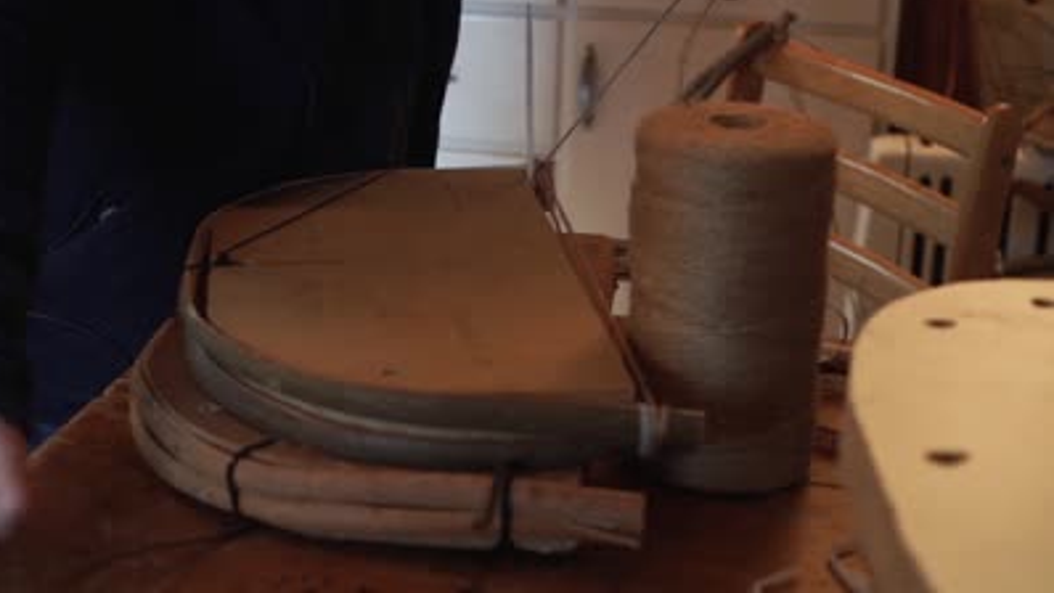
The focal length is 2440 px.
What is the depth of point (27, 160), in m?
1.73
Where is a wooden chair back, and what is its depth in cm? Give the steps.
Pixel: (893, 186)
Opposite edges: (753, 25), (997, 258)
Size in pixels = sqrt((997 - 753)^2 + (258 - 25)^2) = 337 px
True size: about 34.0 cm
Depth = focal length * true size / size in pixels = 2440 * 34.0 / 337 = 246.2 cm
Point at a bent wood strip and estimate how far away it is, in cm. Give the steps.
Pixel: (340, 483)
Opposite edges: (133, 419), (636, 536)
Size in pixels = sqrt((636 - 133)^2 + (536 - 419)^2) = 516 px
True size: about 35.1 cm
Depth = focal length * true size / size in pixels = 2440 * 35.1 / 516 = 166.0 cm
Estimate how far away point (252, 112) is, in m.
2.02
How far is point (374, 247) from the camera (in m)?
1.88
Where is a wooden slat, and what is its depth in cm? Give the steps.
Pixel: (875, 96)
Opposite edges: (766, 56), (983, 136)
Size in pixels = sqrt((983 - 766)^2 + (136 - 56)^2) = 231 px
True size: about 23.7 cm
Depth = focal length * true size / size in pixels = 2440 * 23.7 / 231 = 250.3 cm
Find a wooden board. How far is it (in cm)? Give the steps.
Pixel: (414, 287)
Opposite edges: (213, 244), (599, 319)
Size in pixels = sqrt((599 - 213)^2 + (319 - 244)^2) = 393 px
True size: about 28.9 cm
Depth = focal length * true size / size in pixels = 2440 * 28.9 / 393 = 179.4 cm
